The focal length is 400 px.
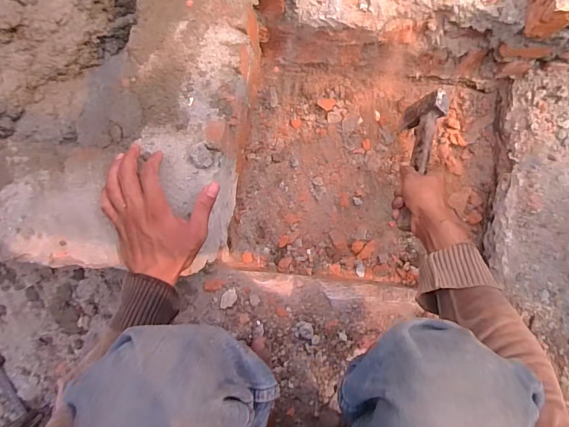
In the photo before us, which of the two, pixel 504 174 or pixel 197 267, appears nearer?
pixel 197 267

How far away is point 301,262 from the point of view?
2.592 feet

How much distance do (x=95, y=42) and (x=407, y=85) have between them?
598 millimetres

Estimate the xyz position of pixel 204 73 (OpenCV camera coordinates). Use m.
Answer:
(-0.107, -0.187, 0.525)

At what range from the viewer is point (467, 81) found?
0.762 meters

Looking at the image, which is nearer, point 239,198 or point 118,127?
point 118,127

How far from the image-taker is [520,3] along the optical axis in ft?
1.876

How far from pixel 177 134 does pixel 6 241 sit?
0.824 ft

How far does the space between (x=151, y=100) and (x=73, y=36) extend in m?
0.291

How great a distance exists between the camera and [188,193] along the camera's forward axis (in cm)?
51.8

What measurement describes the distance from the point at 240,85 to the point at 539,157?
1.756 feet

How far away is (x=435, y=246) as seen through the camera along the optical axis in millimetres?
537

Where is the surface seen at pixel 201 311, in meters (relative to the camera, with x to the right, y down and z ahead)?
(-0.139, 0.162, 0.679)

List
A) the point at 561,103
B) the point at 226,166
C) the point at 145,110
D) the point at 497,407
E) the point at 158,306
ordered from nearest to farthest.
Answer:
1. the point at 497,407
2. the point at 158,306
3. the point at 145,110
4. the point at 226,166
5. the point at 561,103

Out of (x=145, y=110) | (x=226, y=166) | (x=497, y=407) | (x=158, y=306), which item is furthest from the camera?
(x=226, y=166)

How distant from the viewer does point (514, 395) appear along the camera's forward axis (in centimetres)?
27.4

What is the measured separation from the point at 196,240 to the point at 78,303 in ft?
0.964

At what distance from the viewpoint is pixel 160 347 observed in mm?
301

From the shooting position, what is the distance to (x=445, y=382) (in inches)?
10.74

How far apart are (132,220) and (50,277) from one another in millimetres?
260

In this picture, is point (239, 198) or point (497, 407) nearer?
point (497, 407)

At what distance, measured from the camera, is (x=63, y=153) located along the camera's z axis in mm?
527

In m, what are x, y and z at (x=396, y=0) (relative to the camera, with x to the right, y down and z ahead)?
(0.177, -0.335, 0.599)
